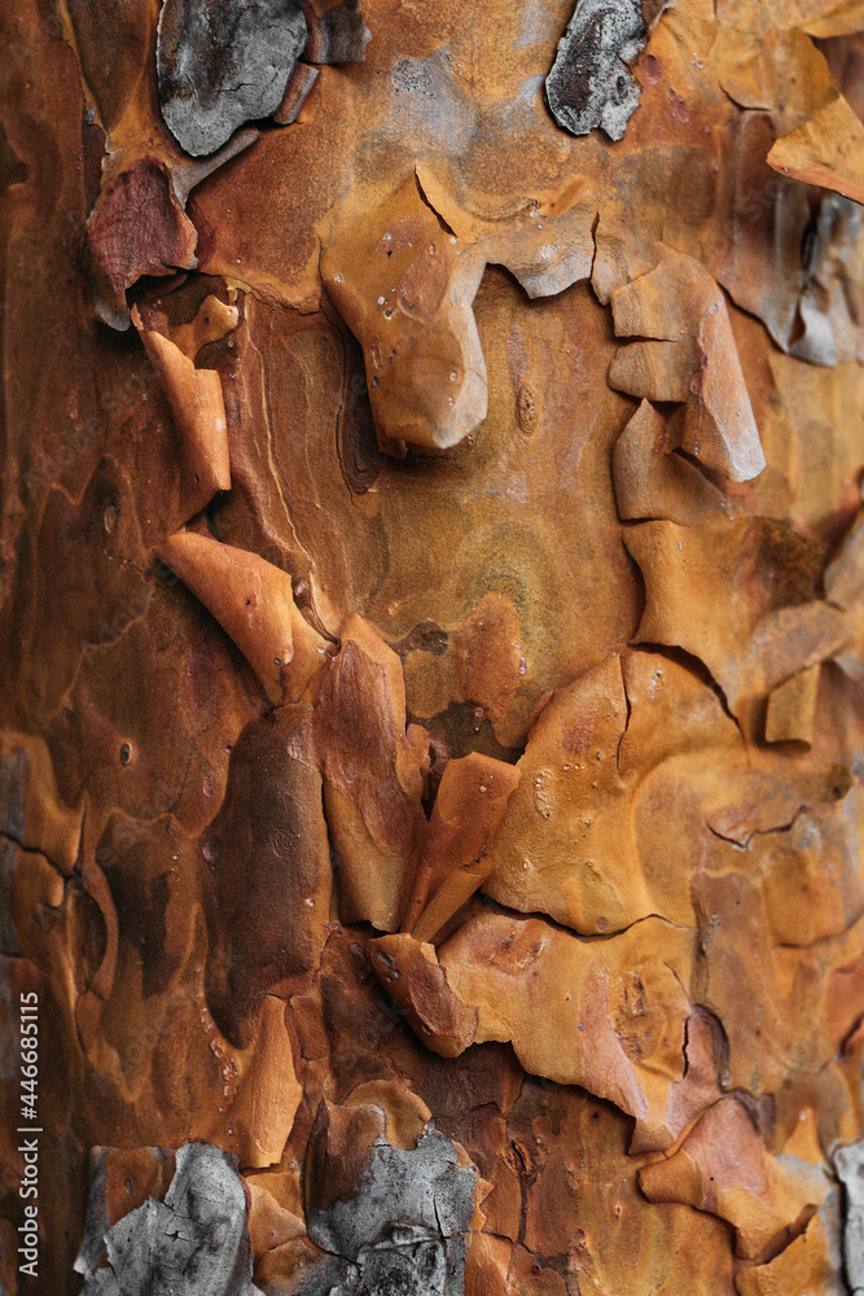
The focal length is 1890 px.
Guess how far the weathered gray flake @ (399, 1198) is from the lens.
26.7 centimetres
